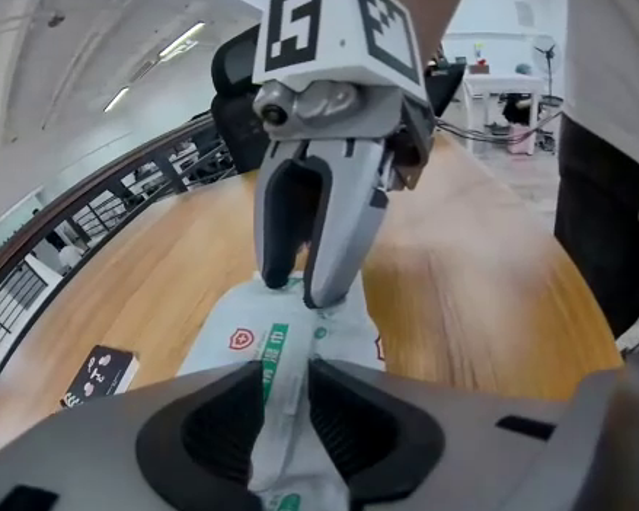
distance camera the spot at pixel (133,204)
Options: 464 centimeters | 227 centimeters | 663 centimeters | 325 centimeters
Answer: 325 centimeters
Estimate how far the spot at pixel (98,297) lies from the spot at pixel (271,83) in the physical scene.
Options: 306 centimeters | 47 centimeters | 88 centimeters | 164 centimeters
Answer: 47 centimeters
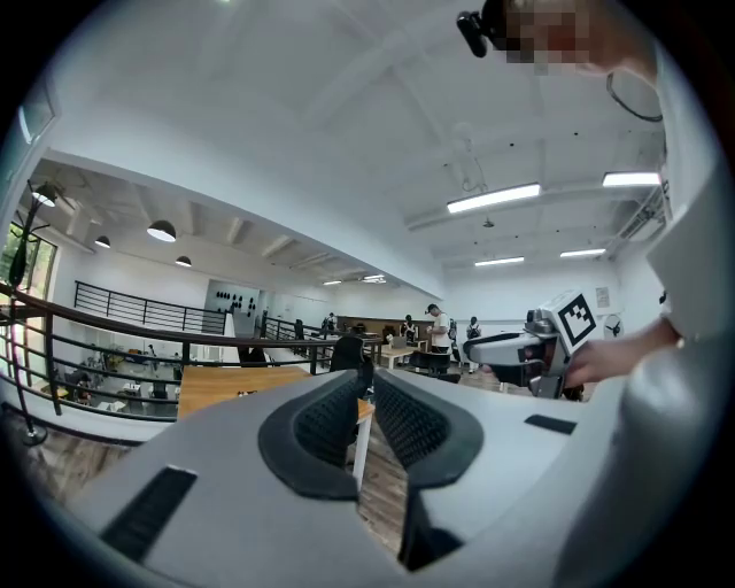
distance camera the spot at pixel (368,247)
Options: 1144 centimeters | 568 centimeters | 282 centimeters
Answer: 282 centimeters
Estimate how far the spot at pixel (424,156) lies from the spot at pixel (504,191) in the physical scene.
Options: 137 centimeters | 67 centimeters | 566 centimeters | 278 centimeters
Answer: 137 centimeters
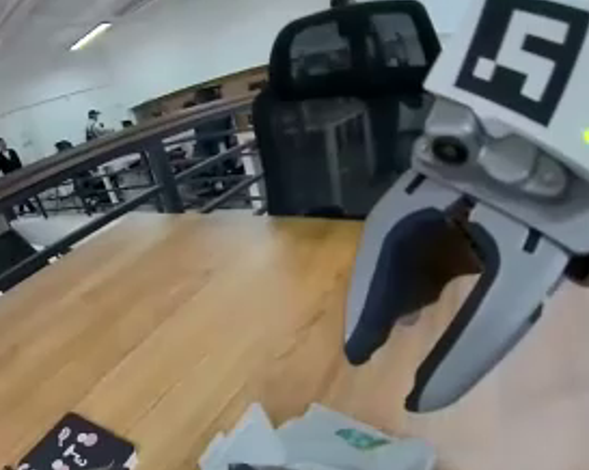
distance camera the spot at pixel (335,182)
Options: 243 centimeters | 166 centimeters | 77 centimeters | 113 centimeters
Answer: 77 centimeters
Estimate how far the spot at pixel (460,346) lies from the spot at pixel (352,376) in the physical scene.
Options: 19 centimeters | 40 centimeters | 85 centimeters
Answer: 19 centimeters
